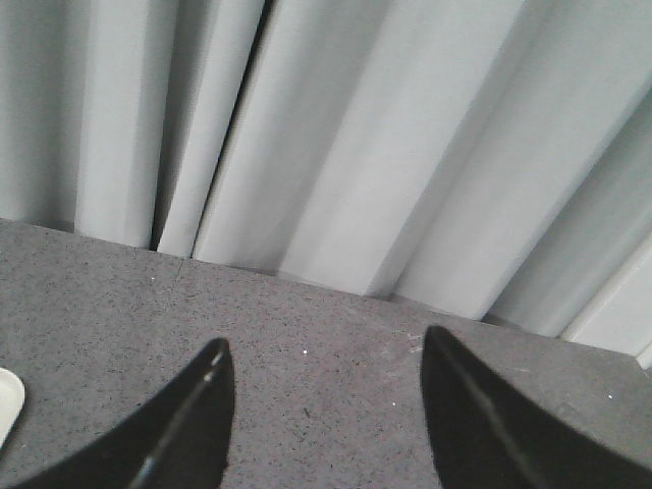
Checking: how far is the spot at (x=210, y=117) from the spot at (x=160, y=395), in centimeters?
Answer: Roughly 47.5 centimeters.
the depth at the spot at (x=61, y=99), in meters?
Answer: Roughly 0.551 meters.
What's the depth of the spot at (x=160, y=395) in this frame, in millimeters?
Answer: Roughly 86 millimeters.
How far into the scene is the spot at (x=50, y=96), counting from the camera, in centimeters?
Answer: Roughly 53.9 centimeters.
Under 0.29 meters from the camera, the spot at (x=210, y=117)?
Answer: No.
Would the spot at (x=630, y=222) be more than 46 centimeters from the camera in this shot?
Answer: Yes.
